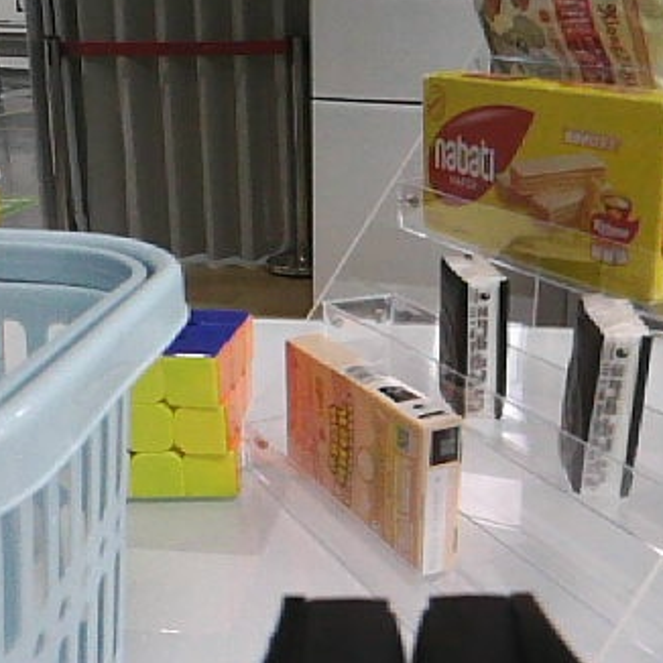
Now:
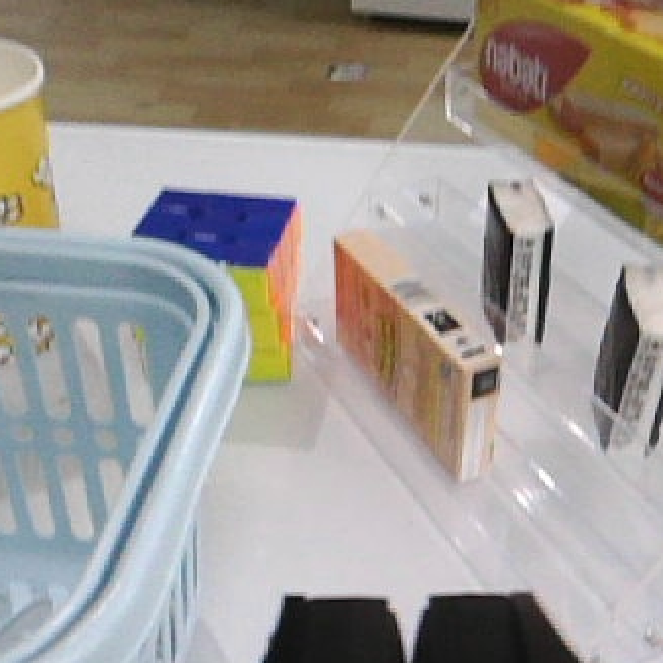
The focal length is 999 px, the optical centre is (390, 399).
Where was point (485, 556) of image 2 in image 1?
hidden
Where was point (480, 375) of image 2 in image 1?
[440, 433]
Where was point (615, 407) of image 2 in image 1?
[584, 437]
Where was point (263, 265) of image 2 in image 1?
[212, 354]
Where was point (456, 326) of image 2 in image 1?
[413, 397]
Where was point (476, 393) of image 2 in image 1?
[436, 458]
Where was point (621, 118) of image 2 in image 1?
[567, 173]
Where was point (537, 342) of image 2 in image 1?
[498, 414]
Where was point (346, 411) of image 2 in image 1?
[299, 517]
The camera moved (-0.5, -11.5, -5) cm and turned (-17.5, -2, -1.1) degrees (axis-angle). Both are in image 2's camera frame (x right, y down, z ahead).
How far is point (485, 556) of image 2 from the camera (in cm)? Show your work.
Same point in image 1: hidden, so can't triangulate
Depth ≈ 52.0 cm
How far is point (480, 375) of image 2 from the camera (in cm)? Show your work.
Same point in image 1: (440, 433)
Lens distortion: small
Corrected for the turn = (440, 433) rotated by (17.5, 2, 1.1) degrees = (480, 122)
Disparity in y = 122 - 375 = -253 px
Pixels from centre = 122 - 399 = -277 px
Depth = (focal length * move down - pixels from centre * move ahead) / disparity = (999 * (-11.5) - (-277) * (-5)) / (-253) = (-11488.5 - 1385) / (-253) = -12873.5 / (-253) = 50.9 cm
